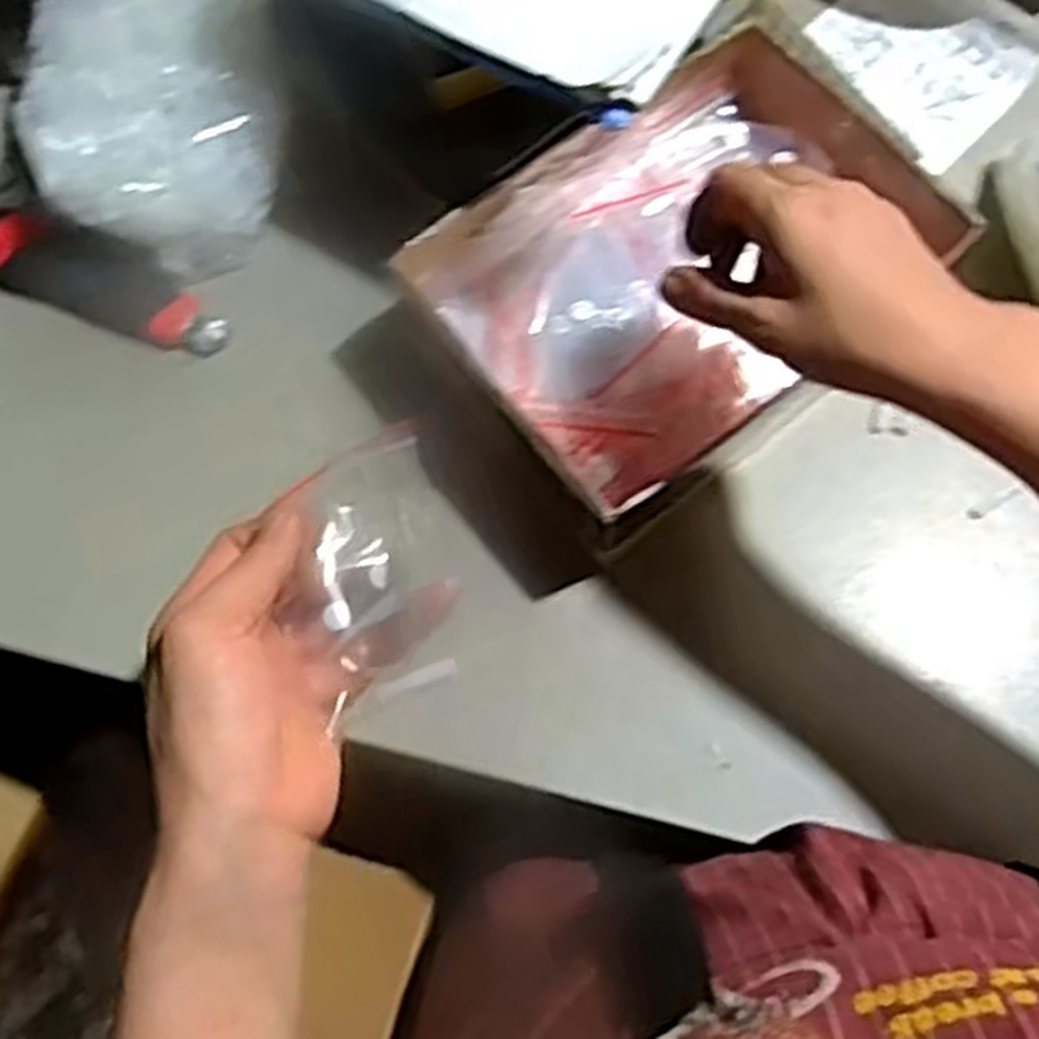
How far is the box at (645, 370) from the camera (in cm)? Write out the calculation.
Edge pixels: (494, 404), (867, 105)
Real size: about 24.5 cm
Size in the image = sqrt((867 - 494)^2 + (404 - 105)^2) = 478 px
Focal length: about 1130 px
Distance from the camera = focal length * real size / size in the image = 1130 * 24.5 / 478 = 57.9 cm
